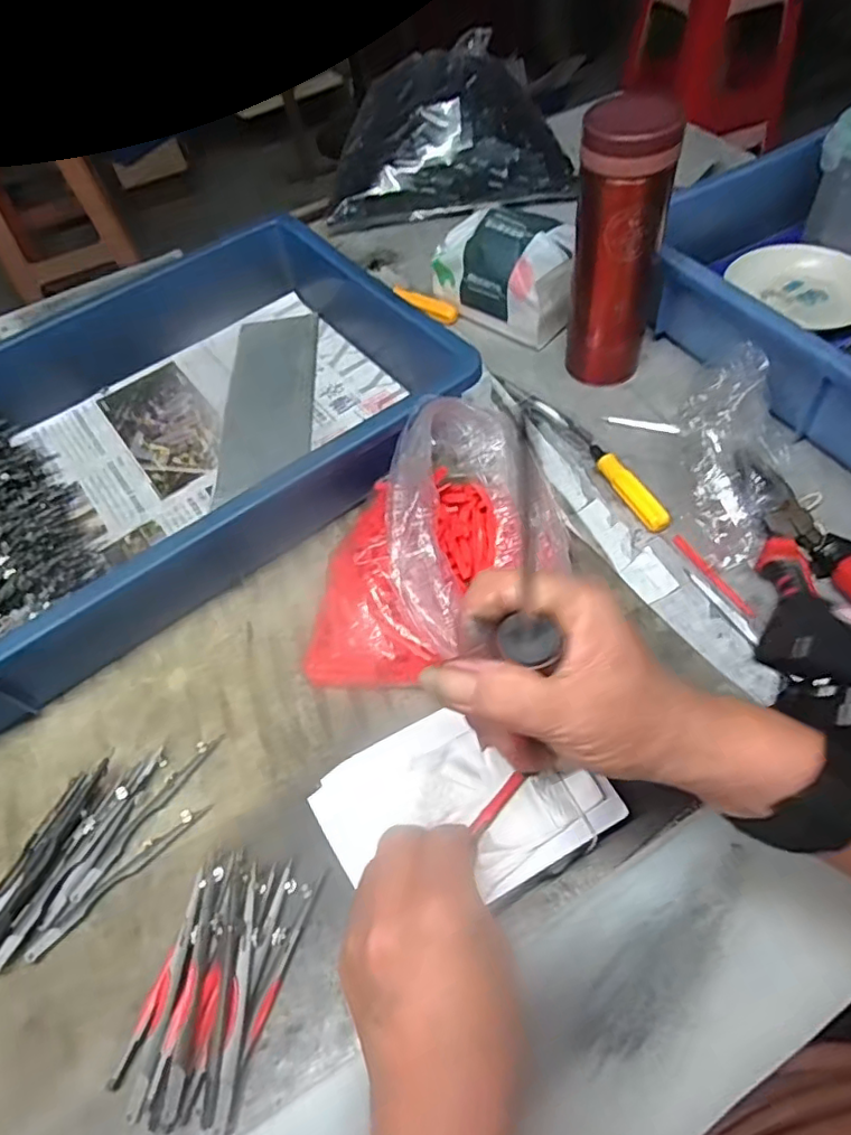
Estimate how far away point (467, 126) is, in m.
0.623
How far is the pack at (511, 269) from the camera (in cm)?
55.6
